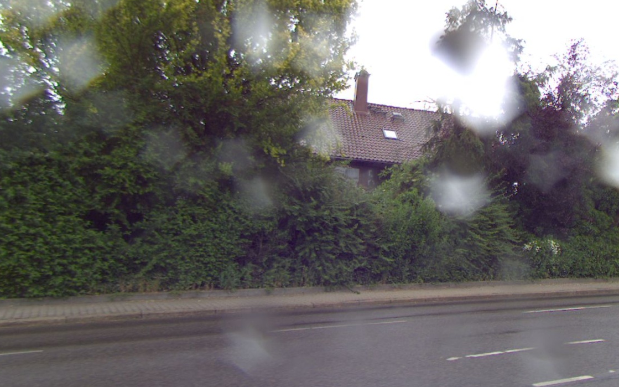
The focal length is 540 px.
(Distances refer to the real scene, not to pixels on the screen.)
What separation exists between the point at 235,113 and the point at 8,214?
5383 millimetres

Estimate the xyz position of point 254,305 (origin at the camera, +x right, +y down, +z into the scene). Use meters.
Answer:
(-1.22, 2.45, 12.37)

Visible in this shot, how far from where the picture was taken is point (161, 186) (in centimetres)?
1495

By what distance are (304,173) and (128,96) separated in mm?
6437

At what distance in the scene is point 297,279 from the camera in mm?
15064

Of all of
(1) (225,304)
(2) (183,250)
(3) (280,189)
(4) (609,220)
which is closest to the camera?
(1) (225,304)

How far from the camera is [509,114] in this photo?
731 inches

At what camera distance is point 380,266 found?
16013 mm

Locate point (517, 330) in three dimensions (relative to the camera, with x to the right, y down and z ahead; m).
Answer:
(3.37, 2.11, 8.40)

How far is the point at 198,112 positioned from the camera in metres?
14.3

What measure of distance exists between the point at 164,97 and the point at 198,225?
10.1ft

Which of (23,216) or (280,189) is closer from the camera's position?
(23,216)

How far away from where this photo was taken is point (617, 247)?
20.3 m

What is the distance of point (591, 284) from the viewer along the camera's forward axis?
56.0 feet

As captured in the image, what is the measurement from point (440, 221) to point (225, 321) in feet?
24.3

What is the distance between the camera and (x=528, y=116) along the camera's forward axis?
61.6ft

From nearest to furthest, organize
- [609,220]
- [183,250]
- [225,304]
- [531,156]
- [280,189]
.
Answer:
1. [225,304]
2. [183,250]
3. [280,189]
4. [531,156]
5. [609,220]

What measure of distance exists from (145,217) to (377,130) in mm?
17492

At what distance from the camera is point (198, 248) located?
46.4ft

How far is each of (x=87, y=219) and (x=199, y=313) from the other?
3.79 meters

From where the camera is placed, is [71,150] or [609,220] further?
[609,220]

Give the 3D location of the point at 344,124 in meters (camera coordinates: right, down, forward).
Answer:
(1.94, -3.57, 29.59)

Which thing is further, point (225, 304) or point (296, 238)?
point (296, 238)
